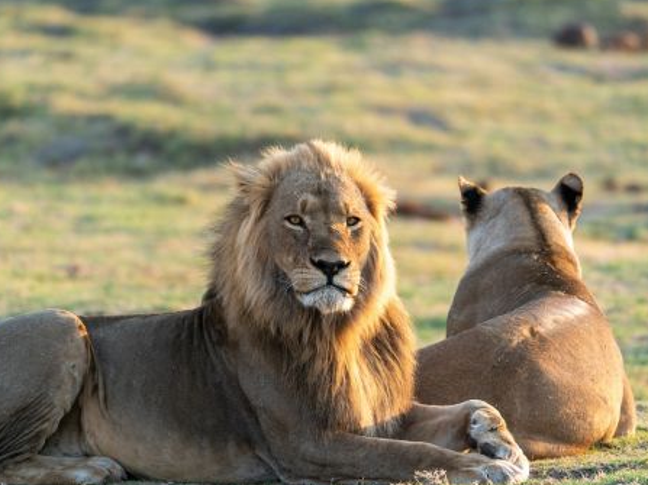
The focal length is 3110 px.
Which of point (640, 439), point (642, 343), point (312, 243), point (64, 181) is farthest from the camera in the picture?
point (64, 181)

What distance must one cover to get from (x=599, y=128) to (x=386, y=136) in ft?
18.1

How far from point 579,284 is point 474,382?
121 inches

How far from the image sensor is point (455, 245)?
43422 millimetres

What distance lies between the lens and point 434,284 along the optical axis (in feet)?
124

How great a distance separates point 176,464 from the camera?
17.0 m

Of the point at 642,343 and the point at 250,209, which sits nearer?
the point at 250,209

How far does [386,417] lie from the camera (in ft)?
55.1

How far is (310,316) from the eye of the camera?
53.2 ft

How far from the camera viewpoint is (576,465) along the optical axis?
16.8 m

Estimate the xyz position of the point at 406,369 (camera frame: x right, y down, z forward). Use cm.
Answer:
(46, 70, 1719)

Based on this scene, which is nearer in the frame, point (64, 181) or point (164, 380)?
point (164, 380)

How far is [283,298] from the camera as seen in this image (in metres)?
16.3

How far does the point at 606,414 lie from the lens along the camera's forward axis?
1813 cm

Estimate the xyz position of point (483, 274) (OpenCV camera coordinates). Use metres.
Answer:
(1.10, 0.22, 21.46)

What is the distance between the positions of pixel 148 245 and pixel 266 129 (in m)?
18.7

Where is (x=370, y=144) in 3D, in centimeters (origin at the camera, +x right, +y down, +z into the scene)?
(90, -192, 6053)

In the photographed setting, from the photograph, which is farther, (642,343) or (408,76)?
(408,76)

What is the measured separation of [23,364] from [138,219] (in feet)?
94.1

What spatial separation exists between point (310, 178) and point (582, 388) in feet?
7.73

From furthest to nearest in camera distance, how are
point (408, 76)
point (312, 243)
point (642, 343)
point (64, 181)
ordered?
point (408, 76)
point (64, 181)
point (642, 343)
point (312, 243)

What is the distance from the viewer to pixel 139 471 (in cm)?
1720

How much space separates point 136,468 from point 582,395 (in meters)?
2.60
